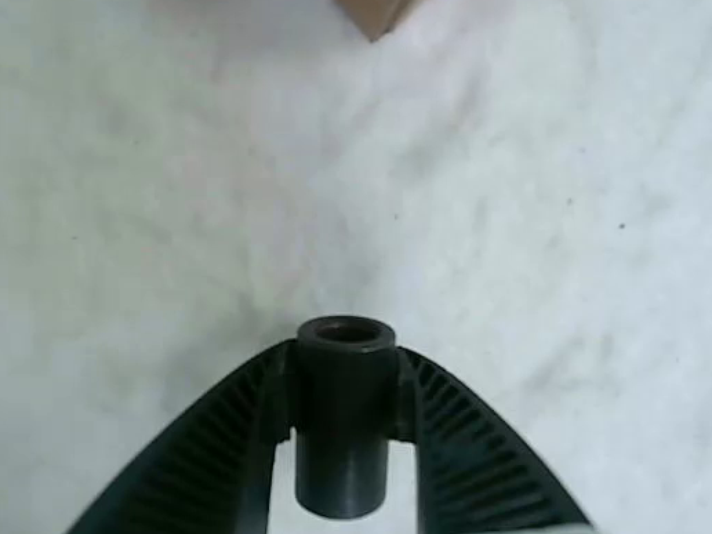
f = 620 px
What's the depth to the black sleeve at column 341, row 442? 117 mm from the camera.
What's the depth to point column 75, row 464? 139 mm from the camera.
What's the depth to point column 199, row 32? 134 mm from the camera.
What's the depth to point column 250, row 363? 122 mm from the camera.
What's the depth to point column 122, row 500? 86 mm from the camera.
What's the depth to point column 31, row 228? 134 mm from the camera.
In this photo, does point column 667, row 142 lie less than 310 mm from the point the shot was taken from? yes
